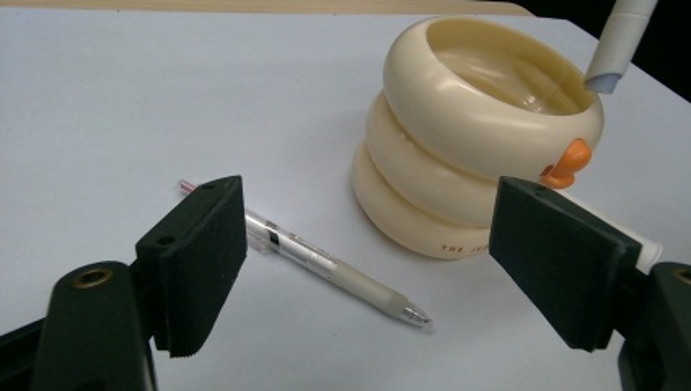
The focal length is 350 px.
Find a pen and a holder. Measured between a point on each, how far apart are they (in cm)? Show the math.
Pen: at (616, 44), depth ≈ 14.7 cm
Holder: at (457, 139), depth ≈ 13.7 cm
Gap in the image plane ≈ 8.2 cm
Depth gap = 14.7 - 13.7 = 1.0 cm
Total distance = √(gap in the image plane² + depth gap²) = √(8.2² + 1.0²) = 8.3 cm
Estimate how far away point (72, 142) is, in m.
0.196
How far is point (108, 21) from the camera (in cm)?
27.5
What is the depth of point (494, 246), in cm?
10.2
